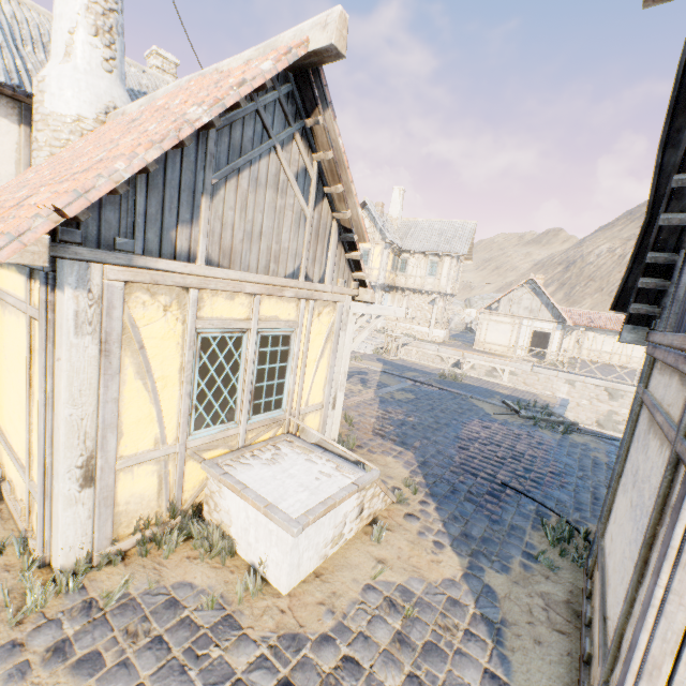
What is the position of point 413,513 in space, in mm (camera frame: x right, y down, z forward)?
(1036, 2523, 5062)

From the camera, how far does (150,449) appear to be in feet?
12.2

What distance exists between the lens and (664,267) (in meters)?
3.99

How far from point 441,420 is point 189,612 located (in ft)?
24.2

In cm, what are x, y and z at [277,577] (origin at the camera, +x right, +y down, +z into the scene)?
(-67, 239, 350)

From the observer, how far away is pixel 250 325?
4.40 metres

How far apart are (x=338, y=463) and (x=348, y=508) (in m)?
0.65

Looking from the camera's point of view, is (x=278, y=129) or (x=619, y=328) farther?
(x=619, y=328)

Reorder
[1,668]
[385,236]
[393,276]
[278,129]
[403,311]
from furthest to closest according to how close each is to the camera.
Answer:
[393,276] > [385,236] > [403,311] > [278,129] > [1,668]

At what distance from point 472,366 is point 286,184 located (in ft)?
72.2

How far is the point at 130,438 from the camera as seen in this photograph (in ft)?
11.6

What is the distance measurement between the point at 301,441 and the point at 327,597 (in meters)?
2.09

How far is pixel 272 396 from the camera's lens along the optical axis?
5.04 meters

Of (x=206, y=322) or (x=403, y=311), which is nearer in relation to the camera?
(x=206, y=322)

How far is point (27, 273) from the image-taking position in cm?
323

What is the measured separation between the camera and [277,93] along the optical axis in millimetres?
4035

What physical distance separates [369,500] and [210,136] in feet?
15.4

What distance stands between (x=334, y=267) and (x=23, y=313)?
3.90m

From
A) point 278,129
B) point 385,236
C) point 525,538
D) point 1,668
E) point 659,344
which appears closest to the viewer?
point 1,668

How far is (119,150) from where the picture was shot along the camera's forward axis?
10.7 feet

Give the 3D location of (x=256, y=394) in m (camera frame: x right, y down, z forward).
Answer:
(-1.20, 0.73, 4.79)

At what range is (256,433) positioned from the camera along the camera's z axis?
16.2 feet

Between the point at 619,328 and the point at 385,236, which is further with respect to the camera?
the point at 619,328
